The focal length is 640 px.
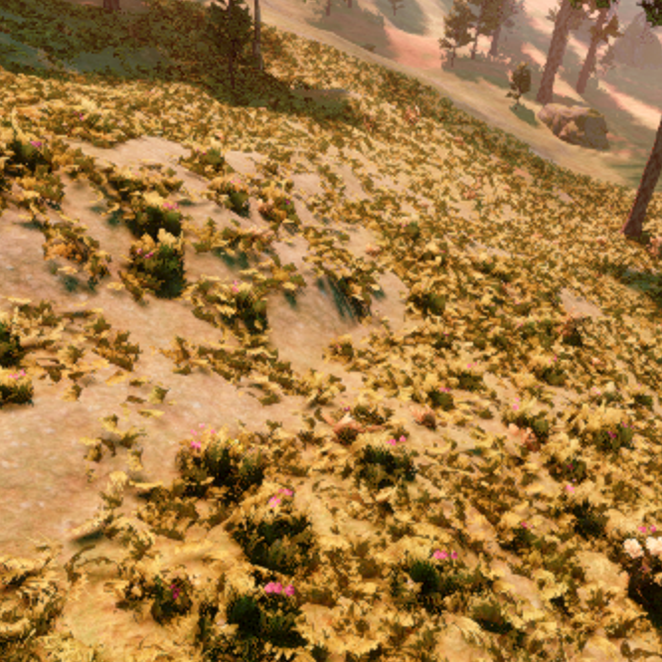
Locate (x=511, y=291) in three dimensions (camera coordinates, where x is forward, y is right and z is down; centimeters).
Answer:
(1415, 420, -90)

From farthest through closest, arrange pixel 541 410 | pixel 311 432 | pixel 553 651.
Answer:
pixel 541 410 > pixel 311 432 > pixel 553 651

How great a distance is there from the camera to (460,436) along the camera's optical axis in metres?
7.65

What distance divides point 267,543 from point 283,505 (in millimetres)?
404

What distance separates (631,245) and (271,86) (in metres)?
15.9

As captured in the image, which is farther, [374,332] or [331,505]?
[374,332]

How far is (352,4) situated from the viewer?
71.6 metres

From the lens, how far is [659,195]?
112 ft

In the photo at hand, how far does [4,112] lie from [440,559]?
9284 mm

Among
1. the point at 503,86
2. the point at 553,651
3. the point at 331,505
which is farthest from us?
the point at 503,86

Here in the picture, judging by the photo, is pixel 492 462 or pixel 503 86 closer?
pixel 492 462

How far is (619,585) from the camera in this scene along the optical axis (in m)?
5.89

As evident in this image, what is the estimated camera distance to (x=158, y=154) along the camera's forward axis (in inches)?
450

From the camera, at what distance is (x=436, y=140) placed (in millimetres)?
26724

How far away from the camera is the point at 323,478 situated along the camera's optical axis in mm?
6199

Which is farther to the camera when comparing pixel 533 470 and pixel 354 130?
pixel 354 130

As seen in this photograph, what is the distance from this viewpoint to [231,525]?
204 inches

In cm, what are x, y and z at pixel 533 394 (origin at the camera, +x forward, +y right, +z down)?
(972, 326, 102)

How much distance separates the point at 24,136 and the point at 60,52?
15764 millimetres

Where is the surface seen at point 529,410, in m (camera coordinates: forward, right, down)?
(8.30, 2.73, 1.09)

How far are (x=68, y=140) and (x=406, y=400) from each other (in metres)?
6.47

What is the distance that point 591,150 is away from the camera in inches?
1790

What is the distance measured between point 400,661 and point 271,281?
6073mm
